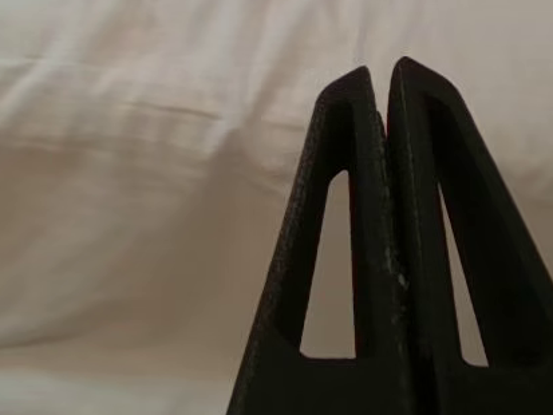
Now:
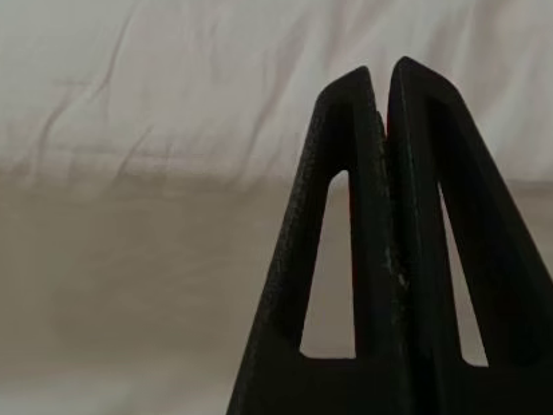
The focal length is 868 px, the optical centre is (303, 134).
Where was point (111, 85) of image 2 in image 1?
out of view
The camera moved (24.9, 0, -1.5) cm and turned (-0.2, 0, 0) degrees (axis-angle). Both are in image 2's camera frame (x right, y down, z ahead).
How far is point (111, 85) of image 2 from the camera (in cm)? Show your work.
Same point in image 1: out of view, so can't triangulate
Depth ≈ 42.3 cm
